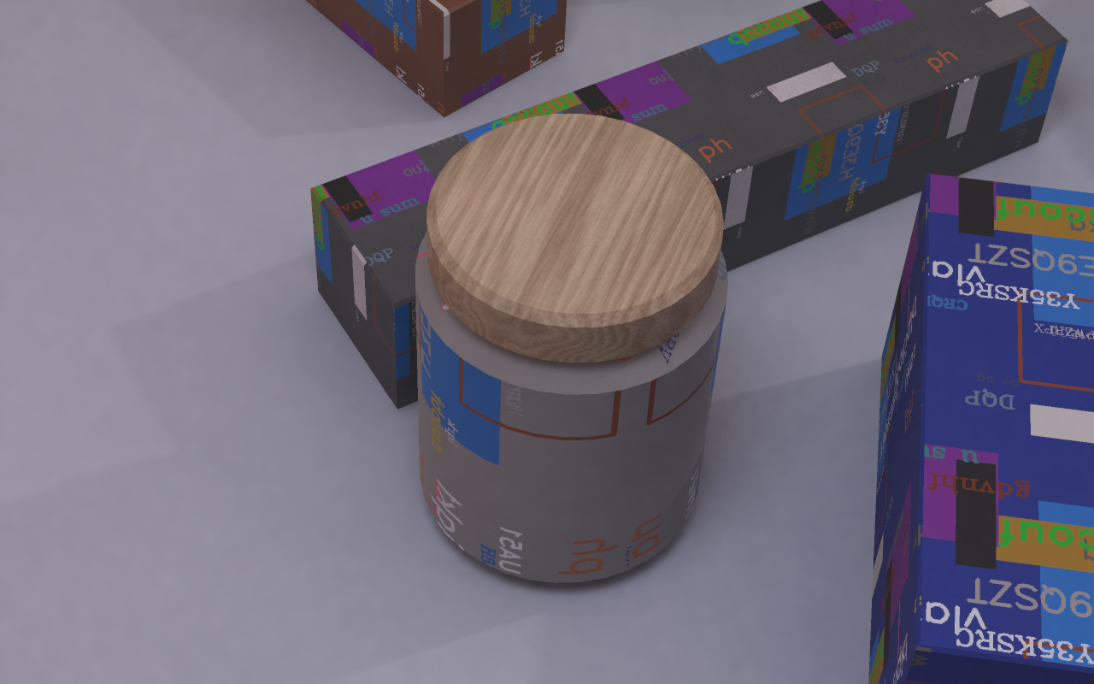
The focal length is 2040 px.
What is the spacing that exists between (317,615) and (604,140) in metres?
0.13

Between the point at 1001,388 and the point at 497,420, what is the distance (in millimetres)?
108

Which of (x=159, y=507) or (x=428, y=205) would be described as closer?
(x=428, y=205)

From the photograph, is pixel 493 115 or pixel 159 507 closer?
pixel 159 507

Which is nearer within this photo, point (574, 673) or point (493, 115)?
point (574, 673)

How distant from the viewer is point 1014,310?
17.85 inches

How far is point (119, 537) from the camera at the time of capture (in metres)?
0.49

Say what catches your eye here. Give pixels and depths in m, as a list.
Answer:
- jar (567, 344): 0.417 m

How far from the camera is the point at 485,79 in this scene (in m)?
0.59

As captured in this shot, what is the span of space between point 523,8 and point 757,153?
0.09m

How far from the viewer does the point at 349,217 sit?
19.87 inches

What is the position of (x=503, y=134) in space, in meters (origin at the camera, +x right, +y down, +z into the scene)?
(-0.009, -0.045, 0.445)

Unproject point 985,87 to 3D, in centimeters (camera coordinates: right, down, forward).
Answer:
(11.9, -6.9, 55.3)

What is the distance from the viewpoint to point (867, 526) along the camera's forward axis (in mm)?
498

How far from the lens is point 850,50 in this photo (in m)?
0.55

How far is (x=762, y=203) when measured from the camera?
53.7 cm

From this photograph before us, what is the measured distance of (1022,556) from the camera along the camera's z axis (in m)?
0.41

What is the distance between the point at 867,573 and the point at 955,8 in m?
0.17
